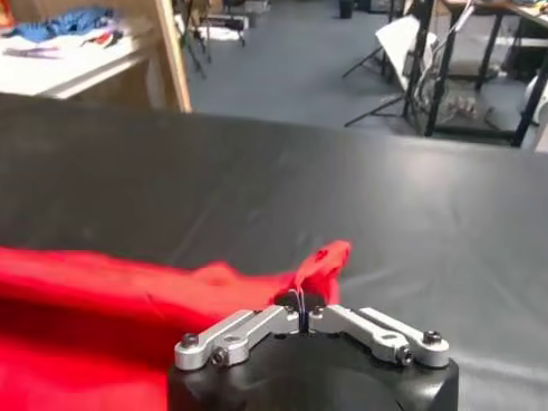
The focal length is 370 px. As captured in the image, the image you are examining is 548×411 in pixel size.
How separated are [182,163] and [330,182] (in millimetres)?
199

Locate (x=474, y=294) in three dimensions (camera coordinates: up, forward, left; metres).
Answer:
(-0.076, 0.308, -0.172)

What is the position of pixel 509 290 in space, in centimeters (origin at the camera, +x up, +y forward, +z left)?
(-7.4, 31.0, -20.3)

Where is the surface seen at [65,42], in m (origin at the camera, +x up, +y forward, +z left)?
(0.405, 0.927, 0.521)

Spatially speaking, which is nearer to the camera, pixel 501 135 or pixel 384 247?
pixel 384 247

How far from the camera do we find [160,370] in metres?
0.267

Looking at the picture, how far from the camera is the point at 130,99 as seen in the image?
127.9cm

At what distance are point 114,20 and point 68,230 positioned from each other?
92.8 cm

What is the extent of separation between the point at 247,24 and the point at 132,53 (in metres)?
4.238

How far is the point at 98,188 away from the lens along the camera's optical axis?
1.489 feet

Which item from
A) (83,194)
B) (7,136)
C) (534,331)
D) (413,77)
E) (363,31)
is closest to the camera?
(534,331)

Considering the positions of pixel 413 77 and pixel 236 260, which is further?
pixel 413 77

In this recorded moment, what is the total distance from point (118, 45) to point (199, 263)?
927 mm

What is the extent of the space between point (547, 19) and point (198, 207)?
4.451 ft

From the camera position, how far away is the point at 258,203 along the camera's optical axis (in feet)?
1.376

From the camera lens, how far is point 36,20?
1405 mm

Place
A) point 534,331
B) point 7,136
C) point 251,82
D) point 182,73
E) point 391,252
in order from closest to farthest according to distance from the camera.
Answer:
point 534,331 → point 391,252 → point 7,136 → point 182,73 → point 251,82

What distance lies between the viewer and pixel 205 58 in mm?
3772

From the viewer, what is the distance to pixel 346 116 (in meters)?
2.570

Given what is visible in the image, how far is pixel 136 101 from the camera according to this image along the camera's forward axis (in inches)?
50.41

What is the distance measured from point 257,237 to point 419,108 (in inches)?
87.78

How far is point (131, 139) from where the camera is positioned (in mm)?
556

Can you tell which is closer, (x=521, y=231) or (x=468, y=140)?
(x=521, y=231)
